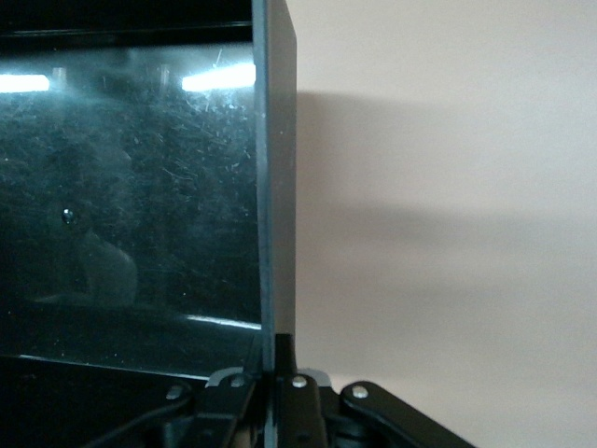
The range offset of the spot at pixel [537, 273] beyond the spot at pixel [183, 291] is 90 mm.
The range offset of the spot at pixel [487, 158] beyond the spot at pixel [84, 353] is 58 mm.
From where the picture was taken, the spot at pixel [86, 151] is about 226 mm away.
